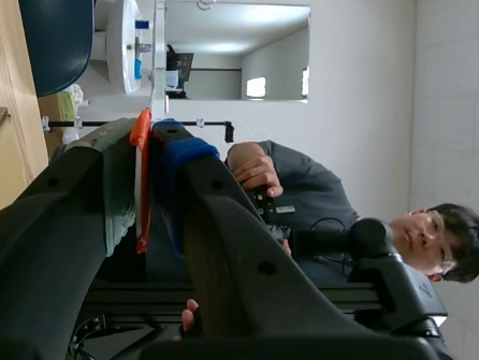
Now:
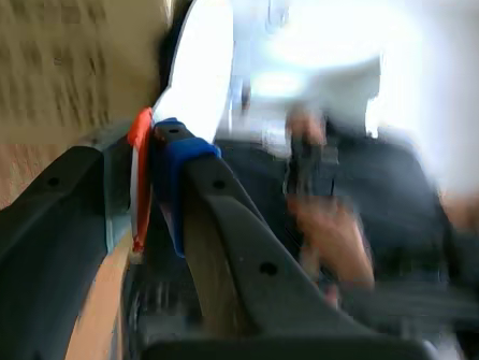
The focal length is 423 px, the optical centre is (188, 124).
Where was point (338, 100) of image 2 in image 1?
[274, 69]
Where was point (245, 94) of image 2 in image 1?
[184, 72]
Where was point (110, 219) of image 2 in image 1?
on the gripper
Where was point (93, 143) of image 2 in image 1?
on the gripper
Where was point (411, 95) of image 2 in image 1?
[340, 59]
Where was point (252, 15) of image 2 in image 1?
out of view
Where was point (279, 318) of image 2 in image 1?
on the gripper
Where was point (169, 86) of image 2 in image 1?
out of view
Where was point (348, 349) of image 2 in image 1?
on the gripper
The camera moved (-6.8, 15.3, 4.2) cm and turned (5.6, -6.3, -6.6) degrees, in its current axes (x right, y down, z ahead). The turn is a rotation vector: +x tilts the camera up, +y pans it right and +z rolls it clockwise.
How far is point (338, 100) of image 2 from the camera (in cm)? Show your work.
Match in image 1: (274, 69)
Lens distortion: small
With the camera's turn undone = (274, 69) rotated by (-5.6, 6.3, 6.6) degrees = (326, 123)
Parallax in y = 123 − 100 = 23 px
Pixels from centre = 123 − 124 = -1 px
Depth = (focal length × move down − pixels from centre × move ahead) / parallax = (423 × 15.3 − (-1) × 4.2) / 23 = (6471.9 − (-4.2)) / 23 = 6476.1 / 23 = 281.6 cm
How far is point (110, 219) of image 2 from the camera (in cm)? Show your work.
Match in image 1: it moves with the camera, so can't triangulate
Estimated depth ≈ 10.1 cm
